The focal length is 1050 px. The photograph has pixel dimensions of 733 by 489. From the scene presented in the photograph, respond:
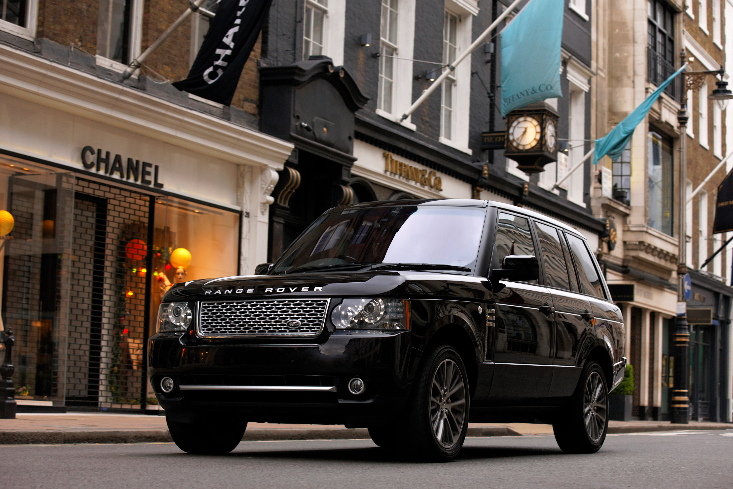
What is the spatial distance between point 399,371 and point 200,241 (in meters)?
9.45

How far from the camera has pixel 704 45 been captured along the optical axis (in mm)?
41116

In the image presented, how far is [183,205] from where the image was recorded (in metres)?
15.3

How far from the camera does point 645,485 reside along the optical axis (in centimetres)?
631

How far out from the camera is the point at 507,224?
845cm

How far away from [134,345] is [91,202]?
2.07 m

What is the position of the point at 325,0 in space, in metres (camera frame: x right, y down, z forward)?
(-0.72, -4.32, 18.68)

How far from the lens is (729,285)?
4222cm

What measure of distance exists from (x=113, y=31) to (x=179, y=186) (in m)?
2.38

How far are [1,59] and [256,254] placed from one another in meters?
5.52

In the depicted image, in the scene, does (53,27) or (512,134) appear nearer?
(53,27)

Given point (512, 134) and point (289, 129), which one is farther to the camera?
point (512, 134)

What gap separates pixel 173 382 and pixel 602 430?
14.8 ft

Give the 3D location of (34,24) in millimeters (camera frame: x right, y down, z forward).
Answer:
(-3985, -2641, 12629)

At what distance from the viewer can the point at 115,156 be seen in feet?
45.6

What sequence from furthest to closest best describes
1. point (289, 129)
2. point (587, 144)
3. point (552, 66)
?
point (587, 144)
point (552, 66)
point (289, 129)

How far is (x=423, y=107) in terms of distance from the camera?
21397 millimetres

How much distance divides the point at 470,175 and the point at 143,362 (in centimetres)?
1054

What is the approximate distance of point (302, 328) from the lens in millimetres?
6832

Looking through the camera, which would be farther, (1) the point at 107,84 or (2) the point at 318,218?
(1) the point at 107,84

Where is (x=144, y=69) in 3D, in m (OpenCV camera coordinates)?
(-3.01, -2.36, 14.23)

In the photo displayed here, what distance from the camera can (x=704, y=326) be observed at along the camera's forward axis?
132 ft

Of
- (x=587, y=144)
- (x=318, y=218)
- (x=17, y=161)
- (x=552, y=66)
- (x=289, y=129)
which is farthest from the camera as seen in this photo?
(x=587, y=144)
